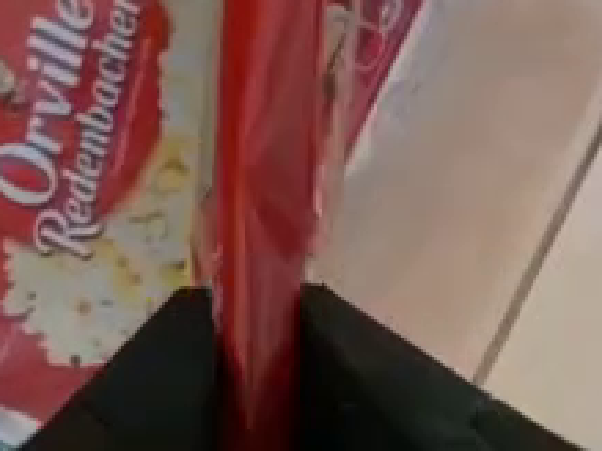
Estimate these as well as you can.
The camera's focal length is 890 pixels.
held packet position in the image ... (292,67)
